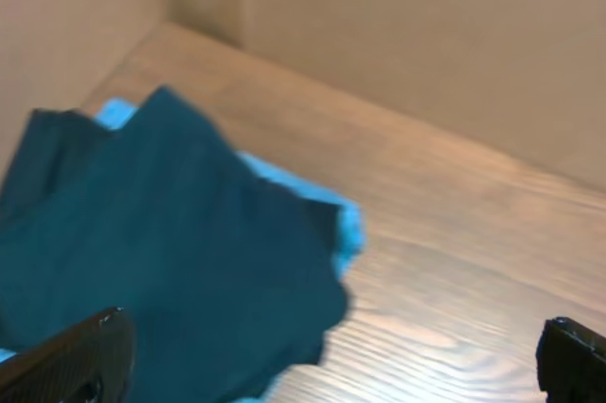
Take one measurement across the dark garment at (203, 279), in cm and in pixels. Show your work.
Physical size ≈ 24.9 cm
Edge pixels: (4, 184), (322, 336)
Apparent size = √((322 - 4)² + (336 - 184)²) = 352 px
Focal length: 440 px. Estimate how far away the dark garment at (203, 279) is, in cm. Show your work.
Distance from the camera = focal length · physical size / apparent size = 440 · 24.9 / 352 = 31.1 cm
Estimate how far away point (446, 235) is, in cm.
49.4
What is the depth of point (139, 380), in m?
0.292
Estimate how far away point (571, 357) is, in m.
0.083
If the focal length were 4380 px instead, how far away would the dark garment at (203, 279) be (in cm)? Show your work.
Distance from the camera = focal length · physical size / apparent size = 4380 · 24.9 / 352 = 309.8 cm
